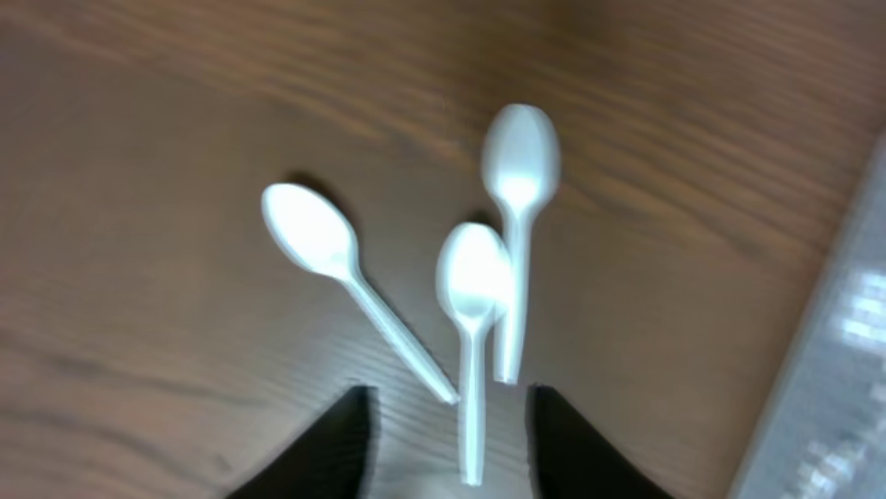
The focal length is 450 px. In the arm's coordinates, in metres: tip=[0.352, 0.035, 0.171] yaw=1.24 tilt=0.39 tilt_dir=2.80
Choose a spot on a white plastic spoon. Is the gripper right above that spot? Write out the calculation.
White plastic spoon: at (472, 264)
Going straight down, the gripper lands at: (444, 287)
Error right in the picture ≈ 0.016 m
Error up in the picture ≈ 0.014 m
Picture right, in the arm's axes = (cos(yaw), sin(yaw)) = (cos(1.24), sin(1.24)) = (0.325, 0.946)
Picture up, in the arm's axes = (-sin(yaw), cos(yaw)) = (-0.946, 0.325)
Move = error right × picture right + error up × picture up = 0.016 × (0.325, 0.946) + 0.014 × (-0.946, 0.325) = (-0.008, 0.020) m
Goal = tip + move = (0.352, 0.035) + (-0.008, 0.020) = (0.344, 0.055) m
Distance to move = √((-0.008)² + 0.020²) = 0.022 m
Lined up (within 0.02 m)? 0.022 ≥ 0.02, so no
